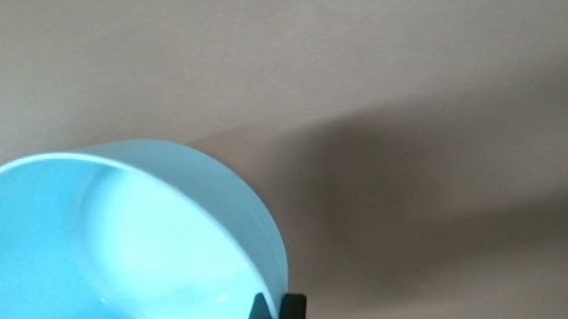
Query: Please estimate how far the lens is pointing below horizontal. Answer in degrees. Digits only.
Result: 62
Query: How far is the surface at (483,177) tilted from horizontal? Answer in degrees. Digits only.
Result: 0
